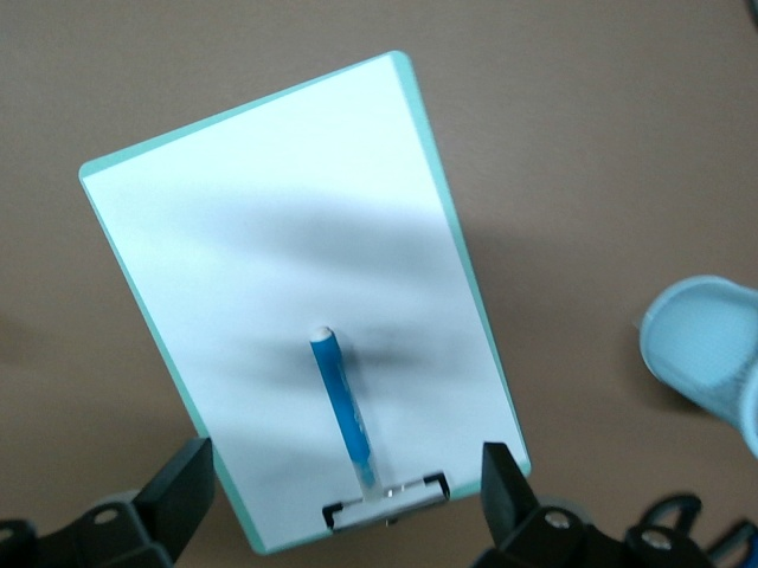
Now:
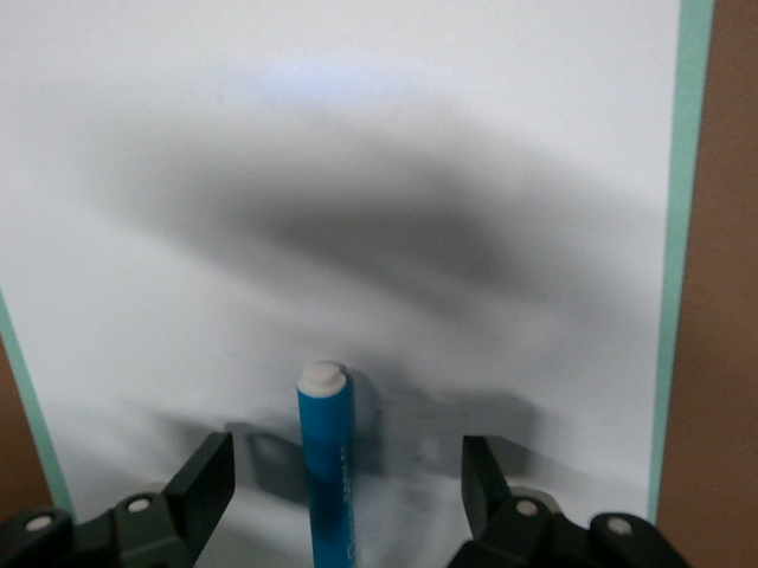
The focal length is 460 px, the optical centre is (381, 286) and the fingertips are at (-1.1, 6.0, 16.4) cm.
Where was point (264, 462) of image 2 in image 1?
[298, 369]
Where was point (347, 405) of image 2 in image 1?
[334, 342]
